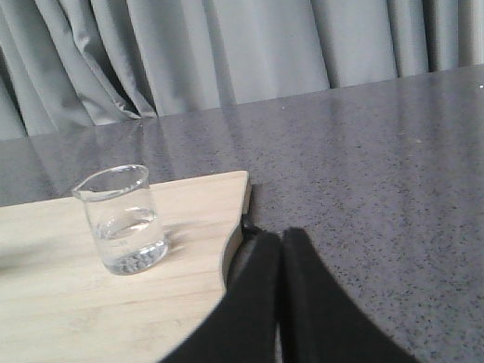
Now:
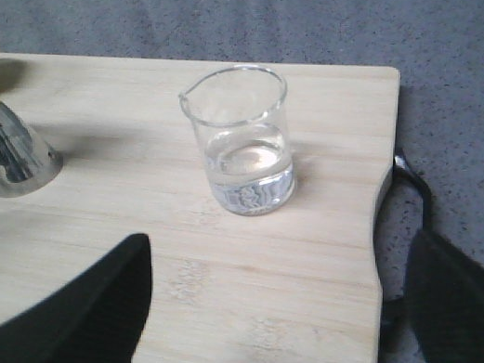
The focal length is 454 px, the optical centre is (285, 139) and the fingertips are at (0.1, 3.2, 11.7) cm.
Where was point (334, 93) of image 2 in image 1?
[201, 192]
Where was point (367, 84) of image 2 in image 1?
[224, 183]
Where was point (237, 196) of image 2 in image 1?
[121, 260]
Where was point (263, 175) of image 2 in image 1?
[141, 243]
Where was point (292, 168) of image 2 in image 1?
[163, 236]
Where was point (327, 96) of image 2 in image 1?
[195, 194]
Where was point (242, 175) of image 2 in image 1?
[123, 241]
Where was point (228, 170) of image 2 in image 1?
[113, 238]
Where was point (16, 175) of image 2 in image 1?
out of view
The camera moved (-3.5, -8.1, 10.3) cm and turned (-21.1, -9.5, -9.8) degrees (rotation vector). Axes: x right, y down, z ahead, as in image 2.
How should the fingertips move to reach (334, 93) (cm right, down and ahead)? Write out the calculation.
Same point in image 1: (201, 192)
Lens distortion: small
With the camera's turn undone = (201, 192) rotated by (21.1, 9.5, 9.8) degrees = (283, 14)
Shift in y = 14 - 93 = -79 px
Pixels from centre = 14 - 139 = -125 px
Depth = (focal length * move down - pixels from centre * move ahead) / shift = (454 * (-8.1) - (-125) * 10.3) / (-79) = (-3677.4 - (-1287.5)) / (-79) = -2389.9 / (-79) = 30.3 cm
Right of the camera = (x - centre x) * depth / focal length = (334 - 285) * 30.3 / 454 = 3.3 cm
Down from the camera = (y - centre y) * depth / focal length = (93 - 139) * 30.3 / 454 = -3.1 cm
From the fingertips = (right, down, depth) - fingertips = (3.3, -3.1, 30.3) - (0.1, 3.2, 11.7) = (3.2, -6.3, 18.6) cm
If I closed now, would that point be between the fingertips? no
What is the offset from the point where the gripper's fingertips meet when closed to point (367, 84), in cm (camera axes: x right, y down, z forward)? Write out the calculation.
Same point in image 1: (224, 183)
Lens distortion: small
With the camera's turn undone = (224, 183) rotated by (21.1, 9.5, 9.8) degrees = (307, 8)
Shift in y = 8 - 84 = -76 px
Pixels from centre = 8 - 139 = -131 px
Depth = (focal length * move down - pixels from centre * move ahead) / shift = (454 * (-8.1) - (-131) * 10.3) / (-76) = (-3677.4 - (-1349.3)) / (-76) = -2328.1 / (-76) = 30.6 cm
Right of the camera = (x - centre x) * depth / focal length = (367 - 285) * 30.6 / 454 = 5.5 cm
Down from the camera = (y - centre y) * depth / focal length = (84 - 139) * 30.6 / 454 = -3.7 cm
From the fingertips = (right, down, depth) - fingertips = (5.5, -3.7, 30.6) - (0.1, 3.2, 11.7) = (5.4, -6.9, 18.9) cm
If I closed now, would that point be between the fingertips? no
